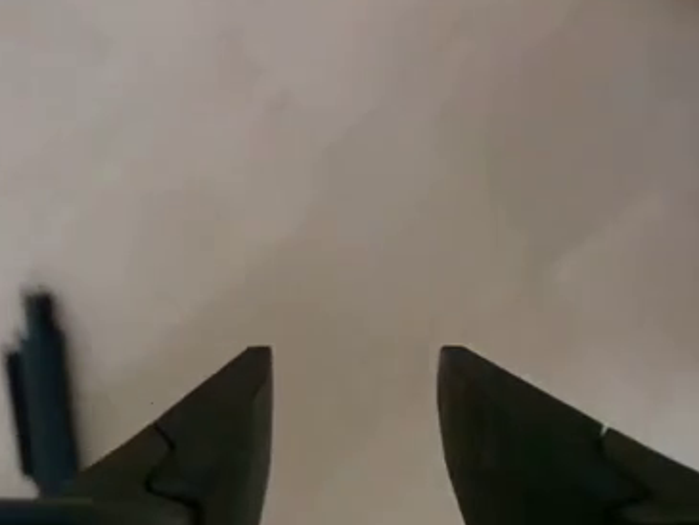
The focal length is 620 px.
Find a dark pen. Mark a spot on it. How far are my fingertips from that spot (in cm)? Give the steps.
Where the fingertips would meet: pixel (338, 373), depth ≈ 11.0 cm
Dark pen: pixel (43, 391), depth ≈ 13.5 cm
Forward = object depth − fingertip depth = 13.5 − 11.0 = 2.5 cm
Right of the fingertips ≈ -6.2 cm
Down from the fingertips ≈ 0.9 cm
Total distance = √(forward² + right² + down²) = √(2.5² + (-6.2)² + 0.9²) = 6.7 cm
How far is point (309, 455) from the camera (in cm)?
15.0
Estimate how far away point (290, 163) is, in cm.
14.5
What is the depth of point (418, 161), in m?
0.151
